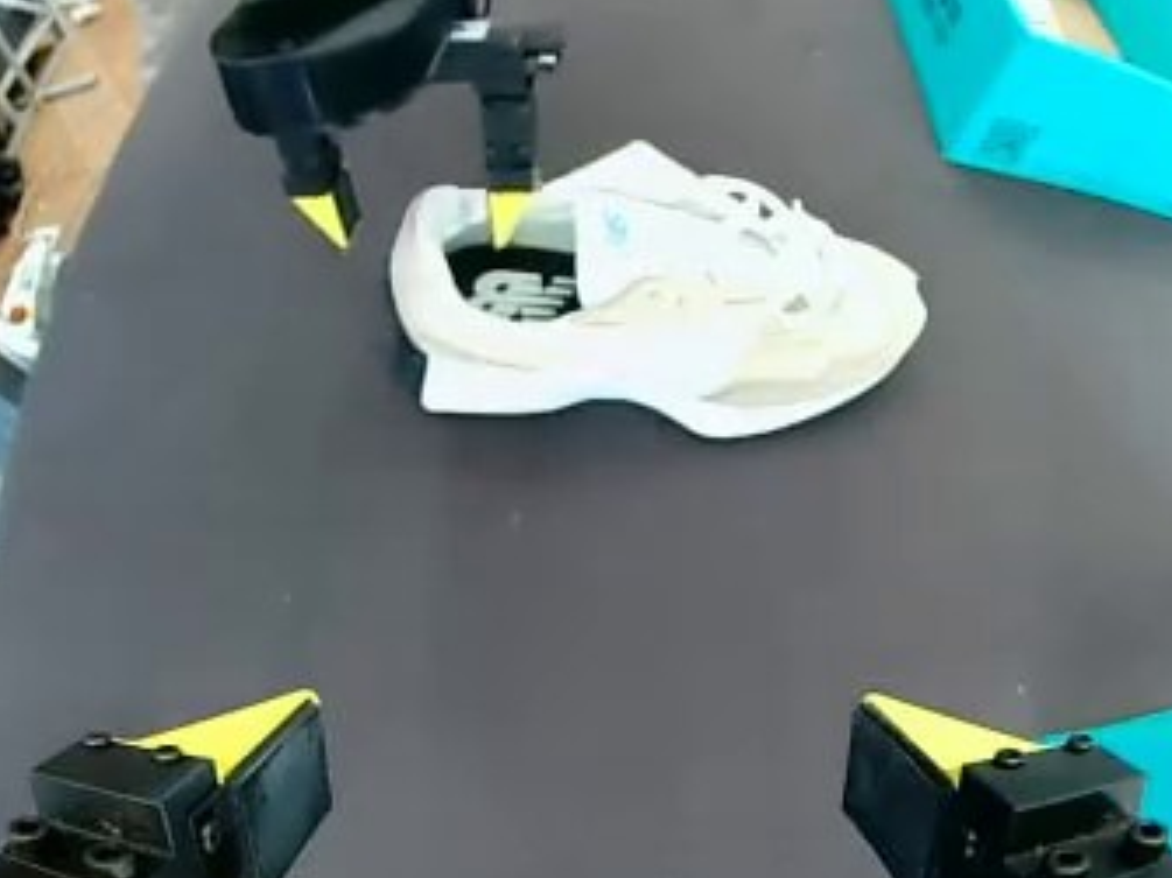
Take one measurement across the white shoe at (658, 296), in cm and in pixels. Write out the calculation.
True span: about 12.6 cm
Opposite edges: (648, 406), (671, 158)
Span in pixels = sqrt((671 - 648)^2 + (406 - 158)^2) = 249 px
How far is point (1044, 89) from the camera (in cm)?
39.2
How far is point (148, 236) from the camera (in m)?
0.44
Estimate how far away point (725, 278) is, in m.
0.34
